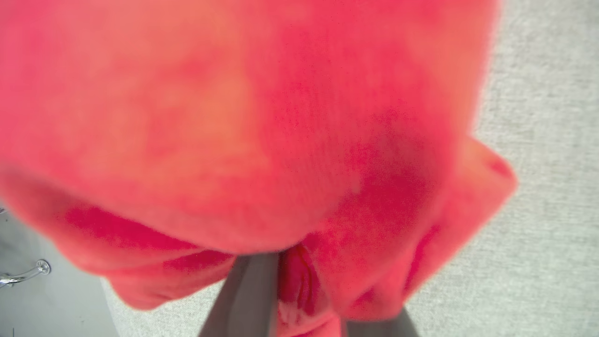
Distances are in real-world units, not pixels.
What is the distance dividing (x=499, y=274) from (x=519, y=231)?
0.022m

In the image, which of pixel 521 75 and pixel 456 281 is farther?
pixel 456 281

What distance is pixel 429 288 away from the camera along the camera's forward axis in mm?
106

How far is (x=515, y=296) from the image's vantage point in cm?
10.1

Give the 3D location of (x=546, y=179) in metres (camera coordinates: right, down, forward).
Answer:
(0.099, 0.007, 0.088)

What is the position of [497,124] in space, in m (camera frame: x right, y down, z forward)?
(0.077, -0.014, 0.087)

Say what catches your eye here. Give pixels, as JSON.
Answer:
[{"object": "red garment", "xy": [234, 117]}]

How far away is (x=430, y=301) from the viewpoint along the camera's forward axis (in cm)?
10.8

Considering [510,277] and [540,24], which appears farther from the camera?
[510,277]

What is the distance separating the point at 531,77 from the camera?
82mm

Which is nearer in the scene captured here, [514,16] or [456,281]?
[514,16]

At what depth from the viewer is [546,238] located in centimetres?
9.3

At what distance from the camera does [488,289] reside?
10.2 cm

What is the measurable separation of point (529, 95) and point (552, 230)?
0.059 meters

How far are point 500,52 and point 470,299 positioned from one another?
4.29 inches

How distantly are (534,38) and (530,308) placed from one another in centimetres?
12.0

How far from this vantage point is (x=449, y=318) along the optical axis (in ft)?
0.358

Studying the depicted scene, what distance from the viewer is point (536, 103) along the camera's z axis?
3.27 inches
